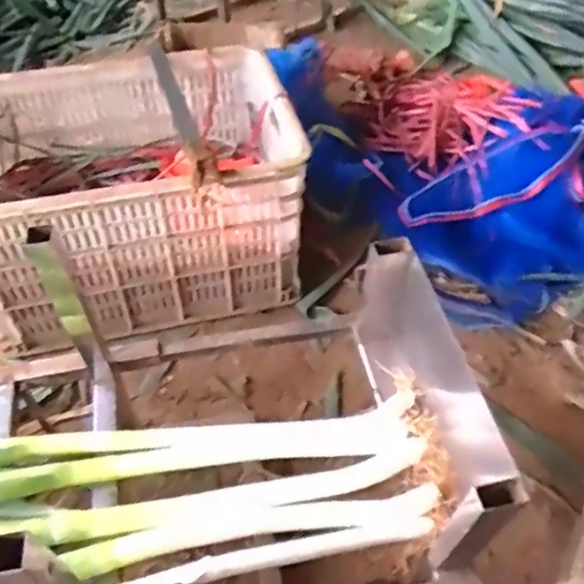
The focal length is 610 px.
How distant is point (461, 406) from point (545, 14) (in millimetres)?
1259

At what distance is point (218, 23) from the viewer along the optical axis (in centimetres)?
148.0

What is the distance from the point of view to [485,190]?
1.163 m

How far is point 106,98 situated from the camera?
3.310 feet

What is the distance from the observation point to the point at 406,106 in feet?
4.401

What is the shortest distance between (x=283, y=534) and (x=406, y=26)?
4.719ft

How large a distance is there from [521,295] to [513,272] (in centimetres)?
9.9

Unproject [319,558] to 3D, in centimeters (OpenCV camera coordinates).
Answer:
(2.7, 25.9, 60.0)

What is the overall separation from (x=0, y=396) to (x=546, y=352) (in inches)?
30.64

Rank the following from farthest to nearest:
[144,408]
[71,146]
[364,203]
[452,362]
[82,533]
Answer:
[364,203] → [71,146] → [144,408] → [452,362] → [82,533]

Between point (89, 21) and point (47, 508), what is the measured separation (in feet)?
4.833

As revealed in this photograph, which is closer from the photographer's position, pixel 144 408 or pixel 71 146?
pixel 144 408

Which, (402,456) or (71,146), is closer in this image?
(402,456)

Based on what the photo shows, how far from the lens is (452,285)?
107.1cm

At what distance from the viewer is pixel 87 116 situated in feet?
3.387

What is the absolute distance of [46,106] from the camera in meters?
1.010

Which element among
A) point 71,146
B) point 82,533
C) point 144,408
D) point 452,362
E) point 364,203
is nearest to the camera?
point 82,533

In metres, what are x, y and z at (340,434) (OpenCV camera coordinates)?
(0.053, 0.155, 0.673)

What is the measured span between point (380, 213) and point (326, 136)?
0.219m

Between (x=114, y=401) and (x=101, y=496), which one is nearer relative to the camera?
(x=101, y=496)

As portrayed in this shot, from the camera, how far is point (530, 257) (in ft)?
3.696

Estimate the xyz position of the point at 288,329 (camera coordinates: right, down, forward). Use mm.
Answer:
(-4, 47, 772)

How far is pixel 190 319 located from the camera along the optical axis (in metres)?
1.013
